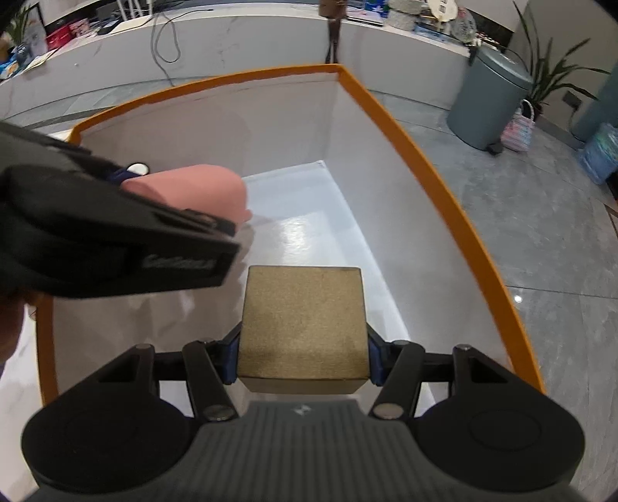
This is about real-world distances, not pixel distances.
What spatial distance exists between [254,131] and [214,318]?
15.4cm

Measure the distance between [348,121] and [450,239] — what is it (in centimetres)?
12.7

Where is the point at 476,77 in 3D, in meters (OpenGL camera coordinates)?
(0.629, 0.665, -0.760)

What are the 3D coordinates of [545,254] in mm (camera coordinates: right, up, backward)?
(866, 18, -774)

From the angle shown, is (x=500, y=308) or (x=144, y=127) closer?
(x=500, y=308)

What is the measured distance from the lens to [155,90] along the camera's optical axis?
99.3 cm

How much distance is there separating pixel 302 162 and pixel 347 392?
22.4 centimetres

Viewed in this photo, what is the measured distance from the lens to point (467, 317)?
14.3 centimetres

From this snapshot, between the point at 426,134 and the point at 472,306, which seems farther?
the point at 426,134

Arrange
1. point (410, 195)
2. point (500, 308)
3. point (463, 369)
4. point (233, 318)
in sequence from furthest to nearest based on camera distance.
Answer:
point (233, 318) → point (410, 195) → point (500, 308) → point (463, 369)

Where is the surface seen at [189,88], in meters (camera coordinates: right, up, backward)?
(-0.080, 0.119, -0.164)

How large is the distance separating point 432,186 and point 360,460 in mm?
141

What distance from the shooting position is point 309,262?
23.7 cm

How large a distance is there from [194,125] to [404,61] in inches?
42.95

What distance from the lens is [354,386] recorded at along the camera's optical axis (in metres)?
0.108

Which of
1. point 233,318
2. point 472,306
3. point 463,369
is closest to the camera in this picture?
point 463,369

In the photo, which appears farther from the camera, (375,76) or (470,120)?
(375,76)

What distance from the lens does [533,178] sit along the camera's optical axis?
0.952 meters

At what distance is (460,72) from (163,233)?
1294 millimetres

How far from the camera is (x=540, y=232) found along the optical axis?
2.680ft

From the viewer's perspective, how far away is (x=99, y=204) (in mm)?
70

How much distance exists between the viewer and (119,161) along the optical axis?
0.621 feet

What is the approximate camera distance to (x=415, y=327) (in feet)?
0.663
